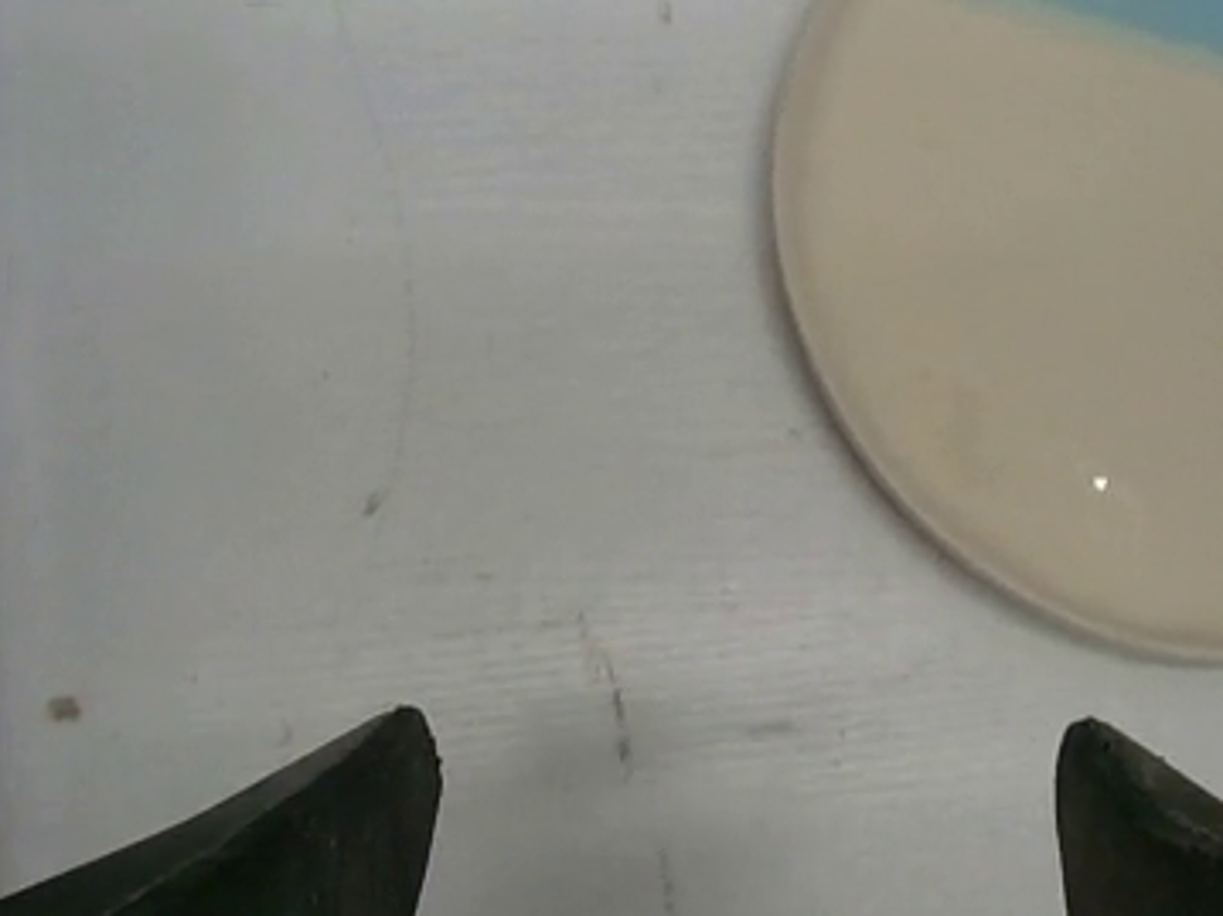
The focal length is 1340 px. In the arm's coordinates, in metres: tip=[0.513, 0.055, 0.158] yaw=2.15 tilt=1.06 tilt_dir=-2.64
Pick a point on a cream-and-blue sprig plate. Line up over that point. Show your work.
Cream-and-blue sprig plate: at (1190, 209)
Going straight down, the gripper lands at: (689, 781)
Offset right in the image ≈ 0.114 m
Offset up in the image ≈ 0.133 m
Image right, in the arm's axes = (cos(yaw), sin(yaw)) = (cos(2.15), sin(2.15)) = (-0.547, 0.837)
Image up, in the arm's axes = (-sin(yaw), cos(yaw)) = (-0.837, -0.547)
Move = offset right × image right + offset up × image up = 0.114 × (-0.547, 0.837) + 0.133 × (-0.837, -0.547) = (-0.174, 0.023) m
Target = tip + move = (0.513, 0.055) + (-0.174, 0.023) = (0.339, 0.078) m
Length of the move = √((-0.174)² + 0.023²) = 0.176 m
Already lined up (within 0.02 m)? 0.176 ≥ 0.02, so no
